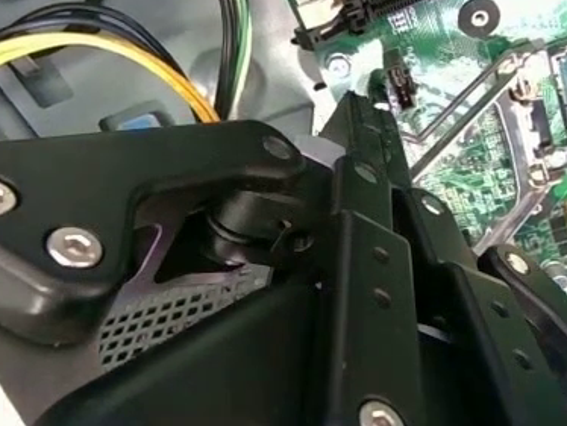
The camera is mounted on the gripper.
The surface at <525, 310> — depth, in cm? Tell me briefly.
Somewhere near 11.0 cm.
The surface at <234, 264> is less than 5 cm from camera, true? Yes or no?
no
Say the depth of the surface at <46, 337>. I need it in cm. Answer in a sentence.
It's 7.3 cm away.
How far from the surface at <481, 194> is the surface at <129, 106>, in cm? Tell me briefly.
Best guess: 12.7 cm.
From the camera's point of view, which is nearer: the surface at <228, 211> or the surface at <129, 106>? Tell me briefly.
The surface at <228, 211>, it seems.
distance camera the surface at <481, 194>
I need it in cm. Tell me briefly.
Somewhere near 20.7 cm.
Is the surface at <172, 385> more than 12 cm from where the picture was taken? Yes or no?
no
Estimate how far the surface at <234, 264> lies from the surface at <228, 211> in the physical scene. I need it in cm. Tell me briefly.
About 1.0 cm apart.
